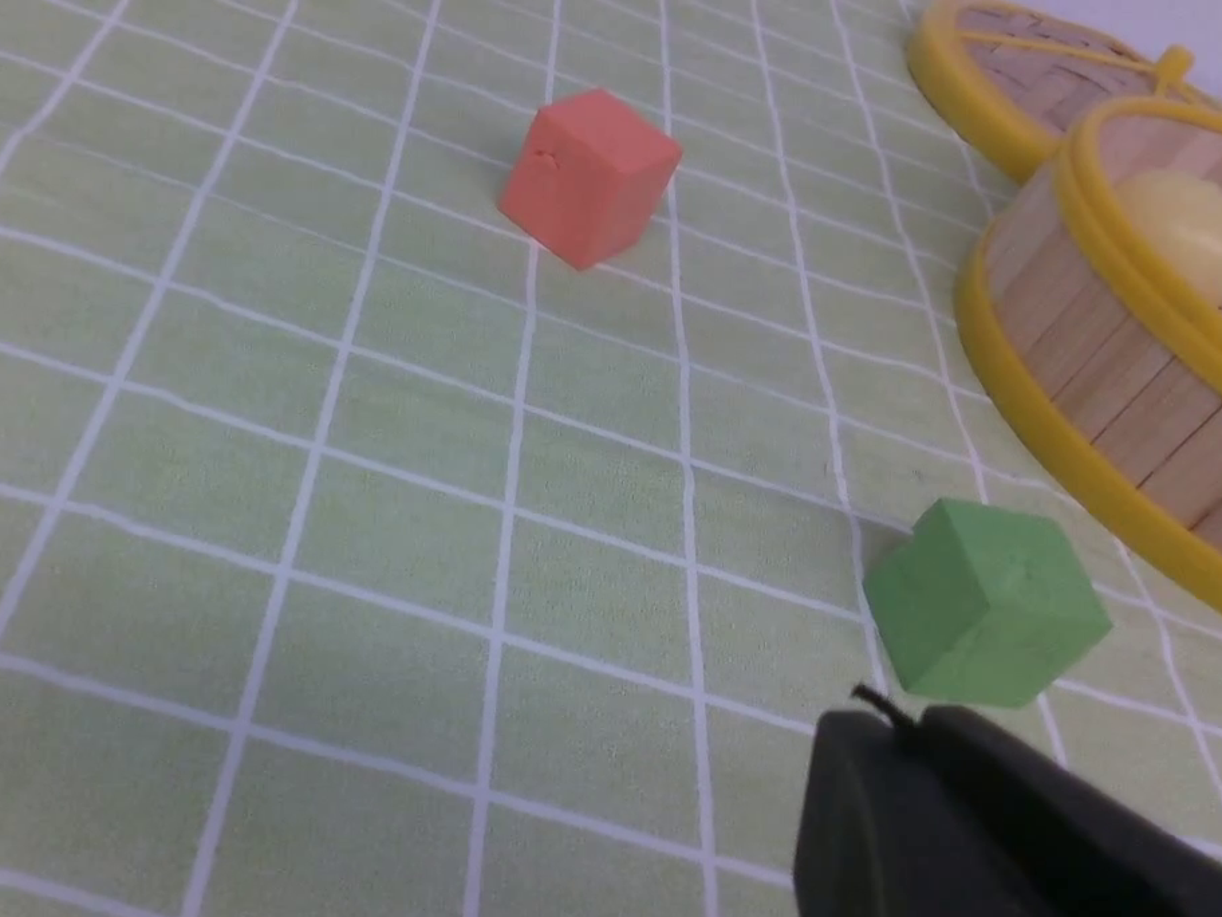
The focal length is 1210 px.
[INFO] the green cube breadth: 5.3 centimetres
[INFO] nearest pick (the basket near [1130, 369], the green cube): the green cube
